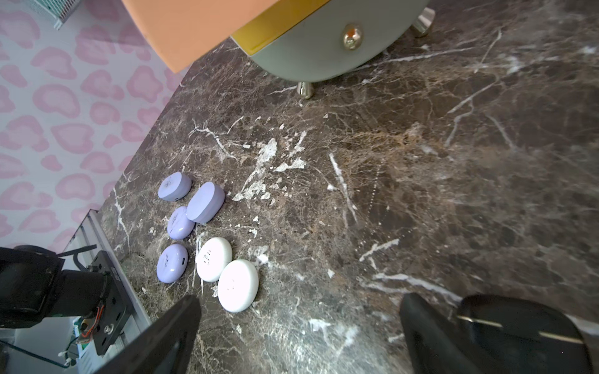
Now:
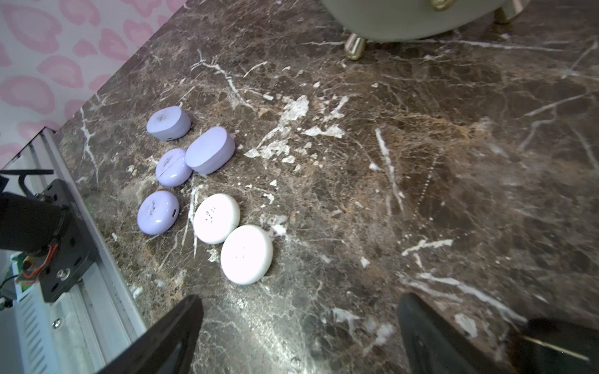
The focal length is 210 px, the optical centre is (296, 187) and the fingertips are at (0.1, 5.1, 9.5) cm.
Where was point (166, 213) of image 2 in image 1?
[177, 262]
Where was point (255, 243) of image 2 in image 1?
[241, 275]
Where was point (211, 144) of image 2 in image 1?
[204, 197]
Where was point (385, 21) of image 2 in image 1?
[316, 67]
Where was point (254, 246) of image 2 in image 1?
[241, 277]
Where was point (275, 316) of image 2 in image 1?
[265, 335]
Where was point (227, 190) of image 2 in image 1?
[222, 232]
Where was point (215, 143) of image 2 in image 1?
[206, 195]
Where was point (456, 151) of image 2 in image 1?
[394, 158]
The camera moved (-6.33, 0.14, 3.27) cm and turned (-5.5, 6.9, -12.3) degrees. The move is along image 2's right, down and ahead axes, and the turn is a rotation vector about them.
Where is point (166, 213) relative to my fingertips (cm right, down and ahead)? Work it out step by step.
Same point in image 1: (177, 262)
Lens distortion: small
With the camera's turn undone = (177, 262) rotated by (5.5, -6.9, 12.3) degrees = (132, 214)
Shift in x = 132 - 166 = -34 px
Pixels from centre = 132 - 296 = -164 px
Depth = (focal length × move right - pixels from centre × move ahead) / shift = (210 × (-6.33) - (-164) × 3.27) / (-34) = (-1329.3 - (-536.28)) / (-34) = -793.02 / (-34) = 23.3 cm
Right of the camera ≈ -14.5 cm
Down from the camera ≈ 2.7 cm
From the fingertips = (right, down, depth) - fingertips = (-14.5, 2.7, 23.3) - (0.1, 5.1, 9.5) = (-14.6, -2.4, 13.8) cm
Would closing now pinch that exact spot? no
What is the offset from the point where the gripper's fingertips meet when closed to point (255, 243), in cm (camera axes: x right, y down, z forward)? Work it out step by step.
Same point in image 1: (241, 275)
Lens distortion: small
With the camera's turn undone = (241, 275) rotated by (5.5, -6.9, 12.3) degrees = (200, 239)
Shift in x = 200 - 255 = -55 px
Pixels from centre = 200 - 296 = -96 px
Depth = (focal length × move right - pixels from centre × move ahead) / shift = (210 × (-6.33) - (-96) × 3.27) / (-55) = (-1329.3 - (-313.92)) / (-55) = -1015.38 / (-55) = 18.5 cm
Right of the camera ≈ -3.7 cm
Down from the camera ≈ 4.6 cm
From the fingertips = (right, down, depth) - fingertips = (-3.7, 4.6, 18.5) - (0.1, 5.1, 9.5) = (-3.8, -0.5, 9.0) cm
Would closing now pinch that exact spot? no
